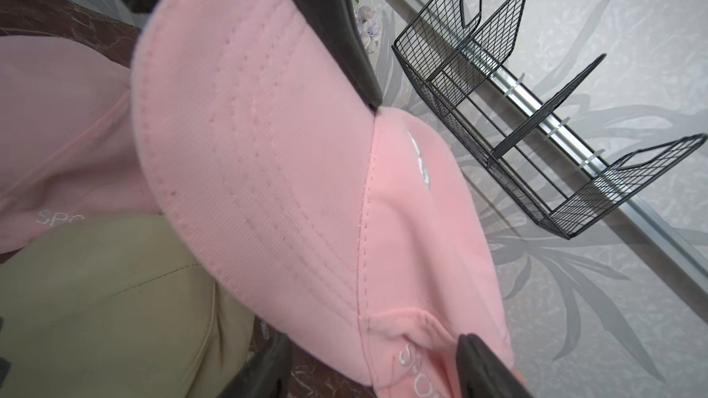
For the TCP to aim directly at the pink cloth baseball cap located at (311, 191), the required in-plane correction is 2.2 cm left and 4.7 cm up.
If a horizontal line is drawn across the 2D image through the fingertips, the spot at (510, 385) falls below it.
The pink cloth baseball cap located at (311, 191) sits 9.2 cm from the camera.
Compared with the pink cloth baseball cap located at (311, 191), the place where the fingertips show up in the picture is lower.
